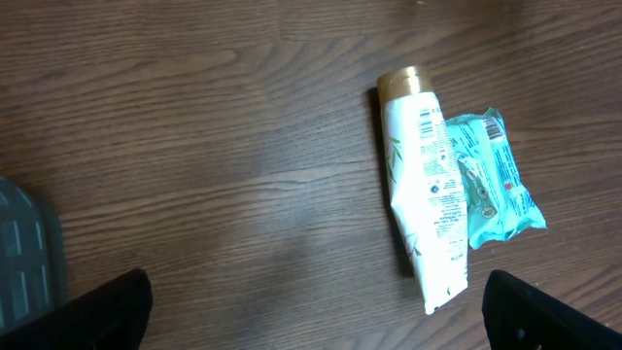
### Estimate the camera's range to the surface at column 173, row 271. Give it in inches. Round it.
11 inches.

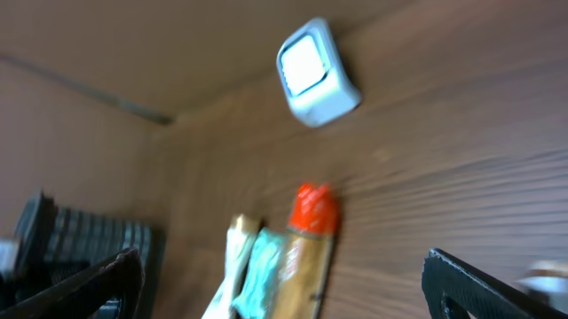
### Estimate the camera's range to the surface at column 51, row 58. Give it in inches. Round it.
29 inches.

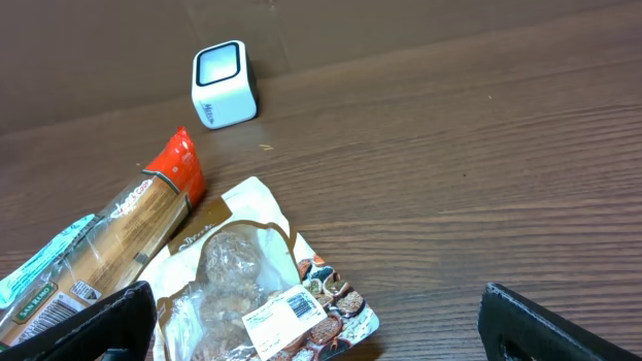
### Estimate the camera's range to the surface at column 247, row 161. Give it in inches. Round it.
17 inches.

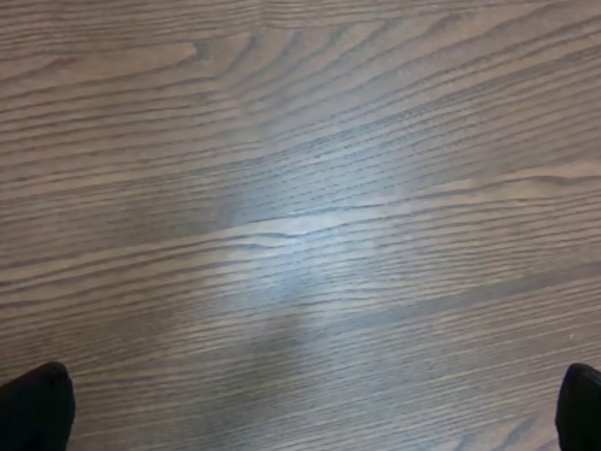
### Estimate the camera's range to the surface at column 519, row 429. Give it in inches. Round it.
12 inches.

